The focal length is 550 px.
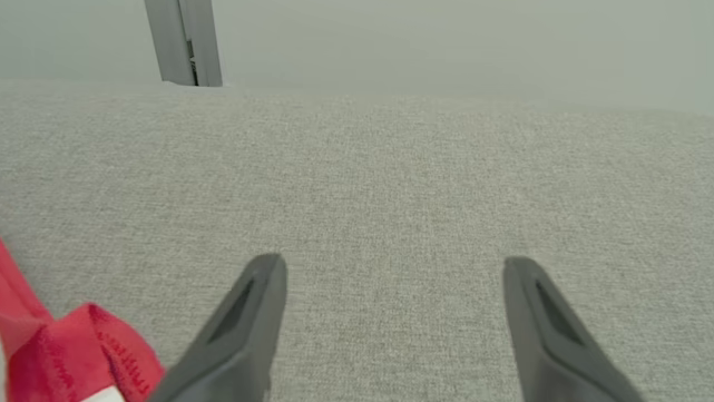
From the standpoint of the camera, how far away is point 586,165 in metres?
0.322

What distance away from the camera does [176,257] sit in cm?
23.7

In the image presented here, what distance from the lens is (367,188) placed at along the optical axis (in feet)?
0.942

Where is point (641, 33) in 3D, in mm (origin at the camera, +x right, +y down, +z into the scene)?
(345, -203, 662)

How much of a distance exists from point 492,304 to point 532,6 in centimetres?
52.9

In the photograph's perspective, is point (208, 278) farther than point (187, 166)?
No

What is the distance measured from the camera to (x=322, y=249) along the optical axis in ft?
0.804

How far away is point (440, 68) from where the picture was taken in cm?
69.6

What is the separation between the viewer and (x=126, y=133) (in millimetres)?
329

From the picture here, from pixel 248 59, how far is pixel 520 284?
65.4 centimetres

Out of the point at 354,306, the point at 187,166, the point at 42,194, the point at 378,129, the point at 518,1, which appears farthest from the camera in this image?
the point at 518,1

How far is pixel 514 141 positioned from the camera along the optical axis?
34.5cm

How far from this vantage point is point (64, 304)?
21.2 centimetres

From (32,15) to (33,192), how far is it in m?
0.505

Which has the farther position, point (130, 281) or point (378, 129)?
point (378, 129)

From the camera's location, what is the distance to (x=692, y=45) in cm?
66.8

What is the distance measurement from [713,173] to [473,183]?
15.6 cm

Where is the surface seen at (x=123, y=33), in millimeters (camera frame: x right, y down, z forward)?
(-282, -202, 679)

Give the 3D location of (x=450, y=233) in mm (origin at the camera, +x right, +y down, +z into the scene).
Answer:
(45, 15, 259)

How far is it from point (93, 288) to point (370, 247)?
0.116m

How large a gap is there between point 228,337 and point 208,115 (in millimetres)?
297

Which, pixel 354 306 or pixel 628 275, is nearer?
pixel 354 306

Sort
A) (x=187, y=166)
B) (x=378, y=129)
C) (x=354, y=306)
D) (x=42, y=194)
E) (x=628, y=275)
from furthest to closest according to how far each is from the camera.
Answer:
(x=378, y=129), (x=187, y=166), (x=42, y=194), (x=628, y=275), (x=354, y=306)
